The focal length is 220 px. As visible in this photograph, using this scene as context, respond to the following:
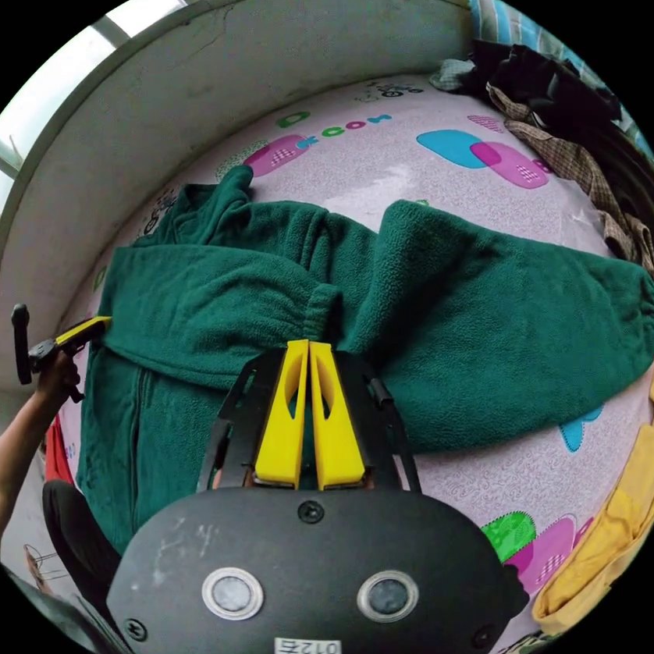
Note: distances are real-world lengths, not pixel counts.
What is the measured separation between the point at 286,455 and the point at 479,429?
5.74 inches

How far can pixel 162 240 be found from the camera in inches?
11.94

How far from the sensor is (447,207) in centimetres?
22.3

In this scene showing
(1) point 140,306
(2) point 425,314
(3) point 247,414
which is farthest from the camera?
(1) point 140,306

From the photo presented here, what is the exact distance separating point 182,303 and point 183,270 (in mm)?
53

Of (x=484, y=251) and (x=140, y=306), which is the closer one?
(x=484, y=251)

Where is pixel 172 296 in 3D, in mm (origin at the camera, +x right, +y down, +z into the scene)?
(-202, -43, 245)

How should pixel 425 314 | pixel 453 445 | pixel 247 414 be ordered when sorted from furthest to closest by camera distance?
1. pixel 425 314
2. pixel 453 445
3. pixel 247 414

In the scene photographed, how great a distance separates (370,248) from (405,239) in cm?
6.4

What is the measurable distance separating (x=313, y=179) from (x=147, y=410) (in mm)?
404

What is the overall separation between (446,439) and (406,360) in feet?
0.225

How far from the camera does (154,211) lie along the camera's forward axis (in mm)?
426

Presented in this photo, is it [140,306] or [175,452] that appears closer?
[175,452]

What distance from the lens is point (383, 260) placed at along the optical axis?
15.9 cm

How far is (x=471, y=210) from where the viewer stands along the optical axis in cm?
21.5

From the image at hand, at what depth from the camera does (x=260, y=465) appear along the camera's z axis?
55 mm

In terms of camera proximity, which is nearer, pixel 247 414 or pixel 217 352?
pixel 247 414

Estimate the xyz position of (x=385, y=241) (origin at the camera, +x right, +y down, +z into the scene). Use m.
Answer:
(0.045, -0.066, 0.160)

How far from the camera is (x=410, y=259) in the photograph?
15.5 centimetres

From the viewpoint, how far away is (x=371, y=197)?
251 millimetres

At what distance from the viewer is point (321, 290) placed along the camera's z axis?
0.636ft

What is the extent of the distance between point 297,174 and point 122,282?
1.229 ft

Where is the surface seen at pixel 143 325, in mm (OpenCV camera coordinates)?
(-266, -6, 251)
